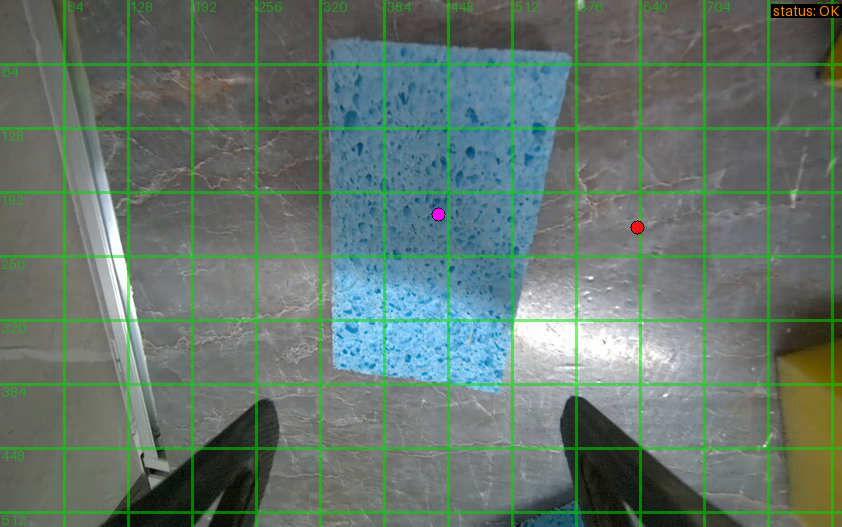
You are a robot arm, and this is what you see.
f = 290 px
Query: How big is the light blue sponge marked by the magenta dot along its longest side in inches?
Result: Roughly 5 in at its longest.
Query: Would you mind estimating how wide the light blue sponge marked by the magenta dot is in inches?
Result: About 3 in across.
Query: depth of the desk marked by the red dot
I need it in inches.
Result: Approximately 4 in.
